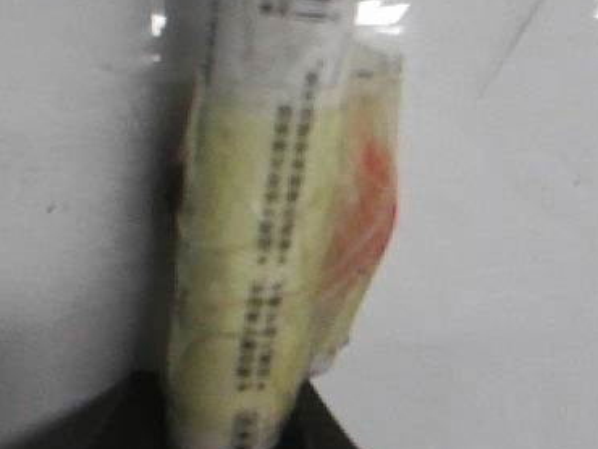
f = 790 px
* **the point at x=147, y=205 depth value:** 10.7 centimetres
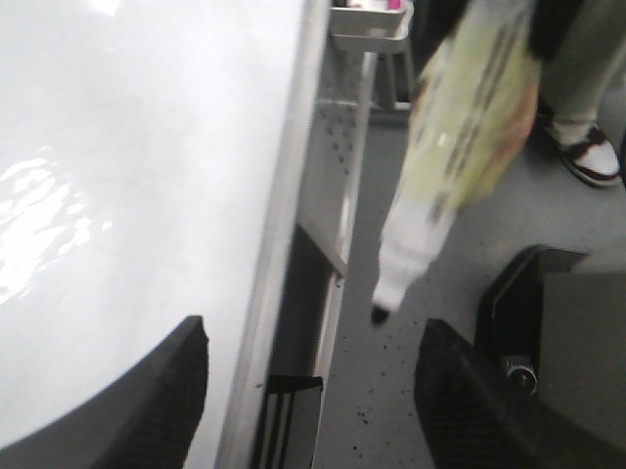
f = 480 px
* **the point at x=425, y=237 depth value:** 11.5 centimetres
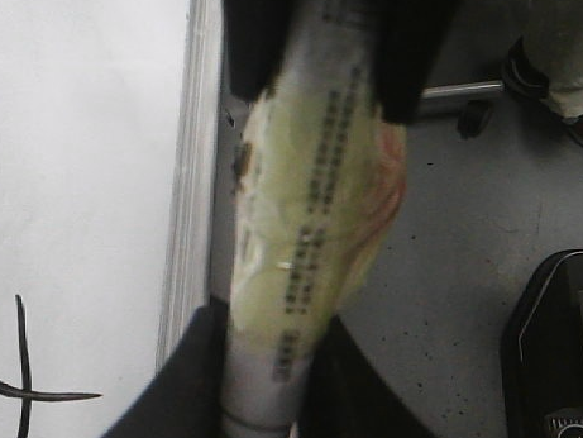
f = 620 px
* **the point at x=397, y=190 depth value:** 10.5 centimetres
